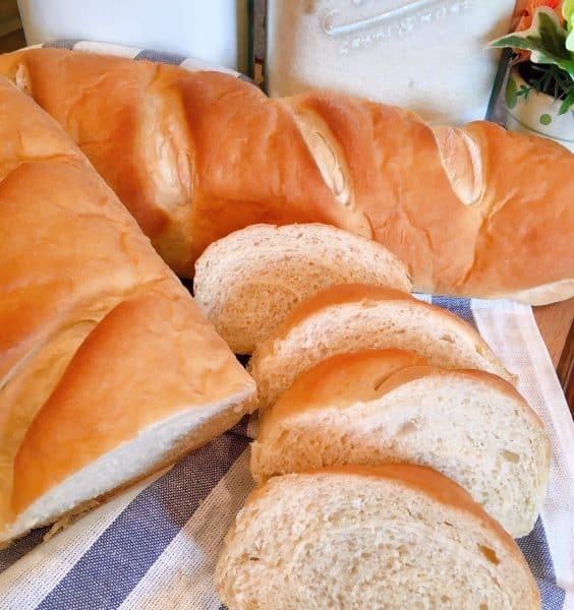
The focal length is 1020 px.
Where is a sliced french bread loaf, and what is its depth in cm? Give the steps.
Pixel: (368, 544)
Endpoints: (228, 538), (521, 556)
Size in the image = √((521 − 228)² + (556 − 538)²) = 294 px
Actual size ≈ 10.5 cm
Distance = focal length × actual size ÷ size in the image = 1020 × 10.5 ÷ 294 = 36.4 cm
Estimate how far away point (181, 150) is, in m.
0.48
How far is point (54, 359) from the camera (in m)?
0.38
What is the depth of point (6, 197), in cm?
40.3
